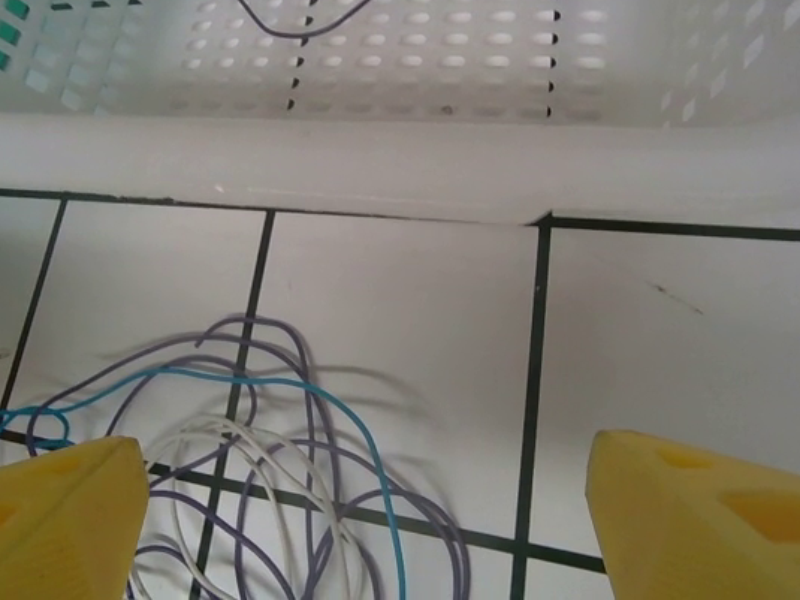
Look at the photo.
Q: Is the gap between the fingertips and the white basket at [613, 50] smaller than 10cm? Answer in JSON.
A: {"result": false}
